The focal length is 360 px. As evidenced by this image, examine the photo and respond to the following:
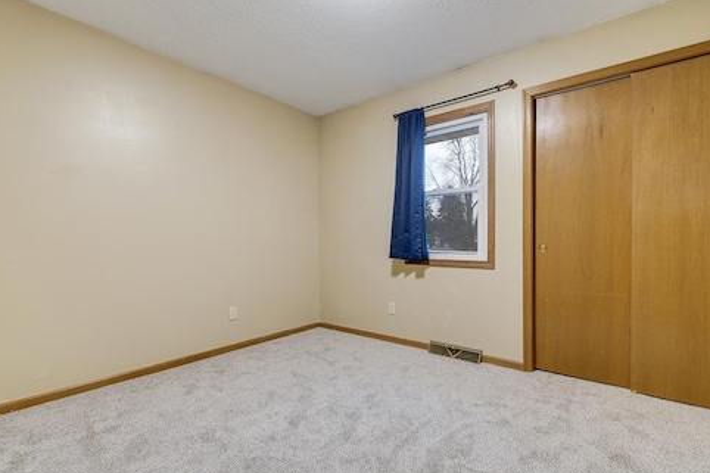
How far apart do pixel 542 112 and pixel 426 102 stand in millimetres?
1008

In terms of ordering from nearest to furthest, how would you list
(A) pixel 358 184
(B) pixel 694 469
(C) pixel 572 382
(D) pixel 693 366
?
(B) pixel 694 469
(D) pixel 693 366
(C) pixel 572 382
(A) pixel 358 184

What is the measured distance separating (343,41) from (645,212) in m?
2.29

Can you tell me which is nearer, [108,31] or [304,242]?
[108,31]

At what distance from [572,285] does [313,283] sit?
8.42ft

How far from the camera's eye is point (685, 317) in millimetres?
1998

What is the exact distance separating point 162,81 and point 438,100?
7.32 ft

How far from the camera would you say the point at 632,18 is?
2170mm

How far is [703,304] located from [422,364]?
5.90ft

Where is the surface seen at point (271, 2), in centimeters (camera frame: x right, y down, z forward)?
(-48, -138, 215)

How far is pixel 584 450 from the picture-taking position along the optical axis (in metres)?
1.57

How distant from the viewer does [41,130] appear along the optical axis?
7.48 feet

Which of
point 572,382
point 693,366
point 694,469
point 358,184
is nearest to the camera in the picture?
point 694,469

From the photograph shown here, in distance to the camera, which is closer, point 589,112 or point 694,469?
point 694,469

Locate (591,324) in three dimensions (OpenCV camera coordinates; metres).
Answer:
(1.63, 0.61, 2.36)

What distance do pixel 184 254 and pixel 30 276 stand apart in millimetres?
934

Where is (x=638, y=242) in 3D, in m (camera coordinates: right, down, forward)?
(1.79, 0.04, 2.15)

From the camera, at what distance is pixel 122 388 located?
8.01 ft

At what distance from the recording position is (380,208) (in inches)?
139

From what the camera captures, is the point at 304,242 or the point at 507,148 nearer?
the point at 507,148

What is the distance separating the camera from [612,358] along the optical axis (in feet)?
7.44

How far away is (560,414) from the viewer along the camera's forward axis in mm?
1912

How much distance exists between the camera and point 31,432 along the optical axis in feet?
6.20
